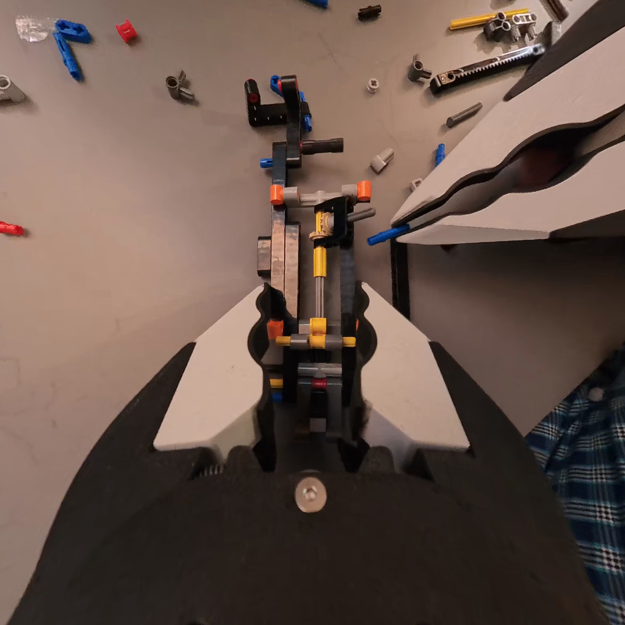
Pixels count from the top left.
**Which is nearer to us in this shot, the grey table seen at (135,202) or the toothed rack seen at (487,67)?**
the grey table

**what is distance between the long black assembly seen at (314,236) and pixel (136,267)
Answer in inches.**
3.9 inches

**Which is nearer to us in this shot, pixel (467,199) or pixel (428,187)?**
pixel (428,187)

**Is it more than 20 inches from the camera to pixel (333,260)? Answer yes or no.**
no

